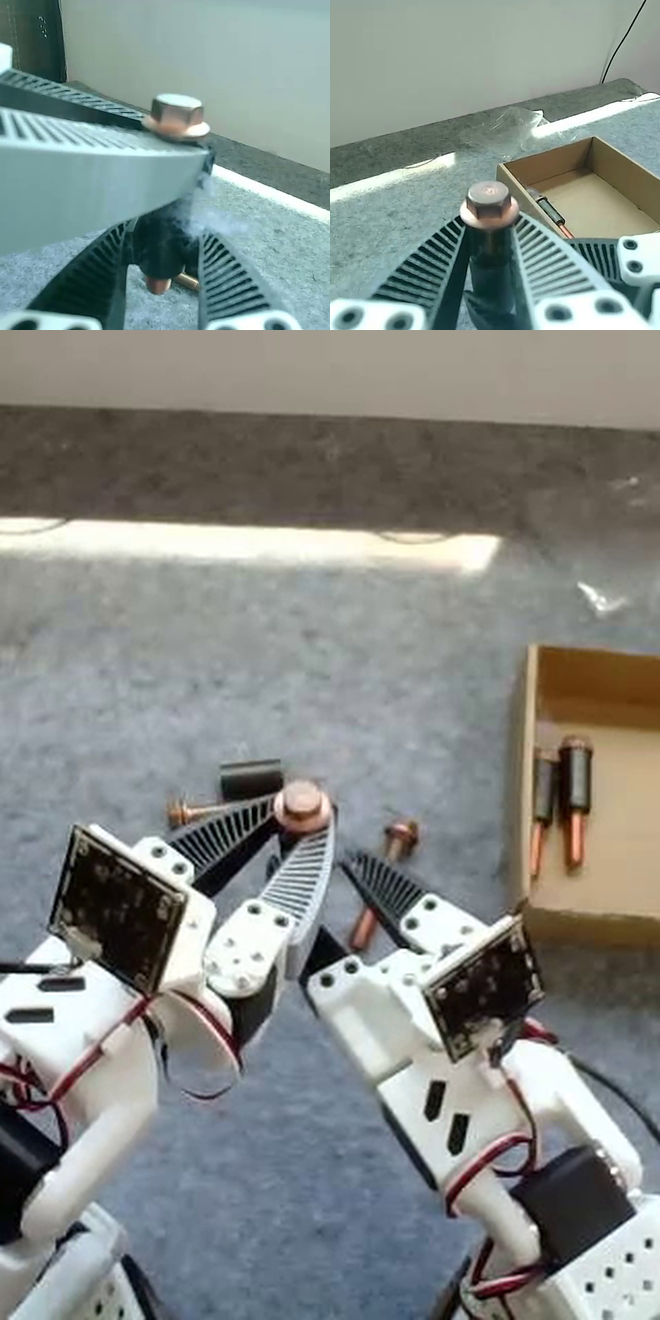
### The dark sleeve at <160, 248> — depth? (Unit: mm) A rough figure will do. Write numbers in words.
one hundred nine millimetres

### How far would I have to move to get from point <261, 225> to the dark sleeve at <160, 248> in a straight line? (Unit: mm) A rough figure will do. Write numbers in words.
two hundred fifty-three millimetres

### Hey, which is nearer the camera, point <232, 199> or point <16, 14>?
point <232, 199>

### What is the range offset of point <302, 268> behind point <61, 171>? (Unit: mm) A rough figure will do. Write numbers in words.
two hundred twenty-nine millimetres

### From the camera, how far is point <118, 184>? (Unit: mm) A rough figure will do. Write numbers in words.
sixty-five millimetres

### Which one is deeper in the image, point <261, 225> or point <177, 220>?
point <261, 225>

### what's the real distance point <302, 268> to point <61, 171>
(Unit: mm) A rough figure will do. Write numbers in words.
two hundred eighty-eight millimetres

